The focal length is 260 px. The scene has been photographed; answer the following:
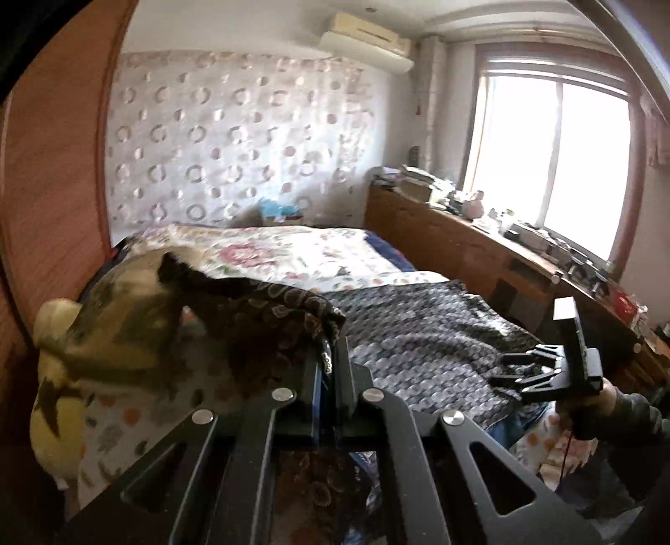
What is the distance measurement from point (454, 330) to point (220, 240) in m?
1.135

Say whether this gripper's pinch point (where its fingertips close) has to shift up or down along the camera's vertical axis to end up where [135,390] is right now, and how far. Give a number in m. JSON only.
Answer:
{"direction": "down", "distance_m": 0.070}

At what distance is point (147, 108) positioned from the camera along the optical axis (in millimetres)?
1196

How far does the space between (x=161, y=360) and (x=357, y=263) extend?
1.045 m

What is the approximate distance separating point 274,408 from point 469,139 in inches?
88.91

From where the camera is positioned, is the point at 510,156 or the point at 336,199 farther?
the point at 336,199

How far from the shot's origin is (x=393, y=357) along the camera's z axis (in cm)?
30.9

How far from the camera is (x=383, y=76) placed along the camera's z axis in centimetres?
171.7

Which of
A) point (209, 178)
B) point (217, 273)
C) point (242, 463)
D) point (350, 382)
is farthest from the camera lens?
point (209, 178)

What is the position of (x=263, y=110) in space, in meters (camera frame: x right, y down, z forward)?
(-0.477, -1.279, 1.575)

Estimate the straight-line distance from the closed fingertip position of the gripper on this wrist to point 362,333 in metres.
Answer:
0.226

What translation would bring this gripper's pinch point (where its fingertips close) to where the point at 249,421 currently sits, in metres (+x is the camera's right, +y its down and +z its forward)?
(-0.022, 0.005, -0.065)

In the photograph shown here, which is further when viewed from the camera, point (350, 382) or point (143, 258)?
point (143, 258)

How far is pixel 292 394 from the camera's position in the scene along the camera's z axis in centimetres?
7.7

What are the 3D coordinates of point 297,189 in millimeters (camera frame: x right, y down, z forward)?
(-243, -755, 2009)

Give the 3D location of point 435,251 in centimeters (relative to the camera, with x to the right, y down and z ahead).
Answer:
(74.7, -21.6, 169.6)

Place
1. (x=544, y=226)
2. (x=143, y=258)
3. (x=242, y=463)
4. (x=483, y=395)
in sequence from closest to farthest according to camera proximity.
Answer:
(x=242, y=463)
(x=483, y=395)
(x=143, y=258)
(x=544, y=226)

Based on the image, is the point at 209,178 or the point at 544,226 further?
the point at 209,178

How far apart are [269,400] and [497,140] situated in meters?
2.259

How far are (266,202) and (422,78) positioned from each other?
177.0 cm

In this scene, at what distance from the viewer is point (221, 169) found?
1688 mm

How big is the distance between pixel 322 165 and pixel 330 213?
0.436 meters

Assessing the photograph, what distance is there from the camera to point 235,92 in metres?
1.418

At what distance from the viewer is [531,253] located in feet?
4.020

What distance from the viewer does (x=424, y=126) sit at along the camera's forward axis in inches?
73.25

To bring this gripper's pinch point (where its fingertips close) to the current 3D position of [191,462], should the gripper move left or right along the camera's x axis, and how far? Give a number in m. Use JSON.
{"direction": "left", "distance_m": 0.035}

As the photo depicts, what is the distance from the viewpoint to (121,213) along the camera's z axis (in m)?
1.483
